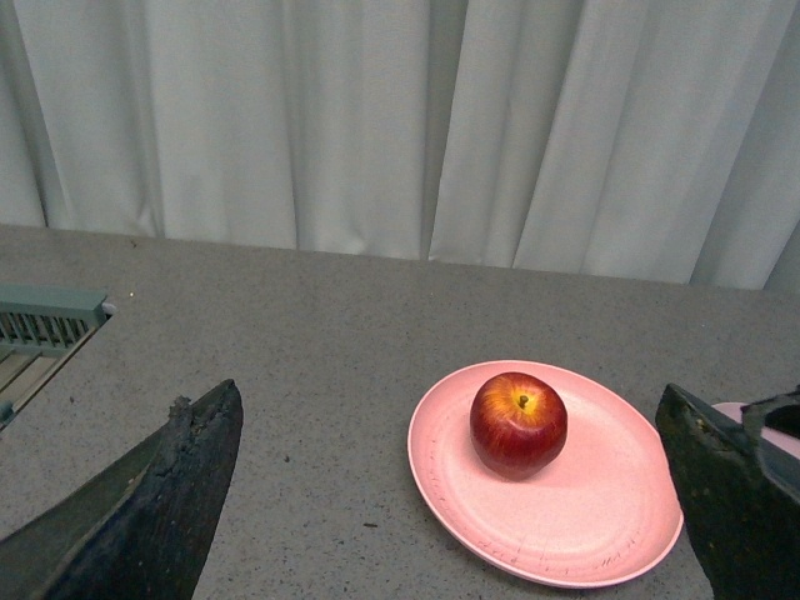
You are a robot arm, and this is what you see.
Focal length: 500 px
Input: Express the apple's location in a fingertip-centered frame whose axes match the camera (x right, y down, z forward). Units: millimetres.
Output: (84, 65, 292)
